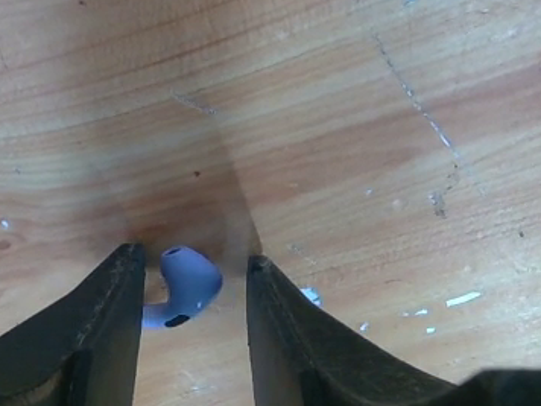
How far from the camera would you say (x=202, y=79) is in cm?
12.1

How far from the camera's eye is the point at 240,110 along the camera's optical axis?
0.125 m

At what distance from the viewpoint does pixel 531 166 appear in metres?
0.138

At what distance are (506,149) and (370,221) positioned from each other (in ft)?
0.109

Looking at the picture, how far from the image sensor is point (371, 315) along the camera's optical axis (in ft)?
0.540

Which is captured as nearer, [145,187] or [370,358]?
[370,358]

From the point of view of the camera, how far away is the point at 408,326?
0.550 feet

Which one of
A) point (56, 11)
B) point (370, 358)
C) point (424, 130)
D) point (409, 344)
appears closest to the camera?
point (370, 358)

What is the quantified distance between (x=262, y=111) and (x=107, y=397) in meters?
0.065

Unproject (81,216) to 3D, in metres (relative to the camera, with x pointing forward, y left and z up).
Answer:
(0.140, 0.046, -0.003)

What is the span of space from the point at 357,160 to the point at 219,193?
0.032 meters

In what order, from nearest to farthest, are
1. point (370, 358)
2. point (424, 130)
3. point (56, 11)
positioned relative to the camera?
1. point (370, 358)
2. point (56, 11)
3. point (424, 130)

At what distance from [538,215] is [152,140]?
0.299ft

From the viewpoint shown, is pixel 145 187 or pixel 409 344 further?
pixel 409 344

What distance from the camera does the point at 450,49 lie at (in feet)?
0.396

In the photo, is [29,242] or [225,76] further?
[29,242]

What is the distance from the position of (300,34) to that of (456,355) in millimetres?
106

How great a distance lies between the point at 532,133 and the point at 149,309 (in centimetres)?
10.0

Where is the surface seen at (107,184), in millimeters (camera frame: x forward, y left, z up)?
(135, 38, 4)

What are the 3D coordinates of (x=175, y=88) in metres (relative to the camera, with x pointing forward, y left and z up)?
(0.121, 0.020, 0.024)

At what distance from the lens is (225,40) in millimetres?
116

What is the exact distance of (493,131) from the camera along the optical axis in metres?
0.132

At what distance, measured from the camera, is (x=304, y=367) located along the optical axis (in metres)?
0.077
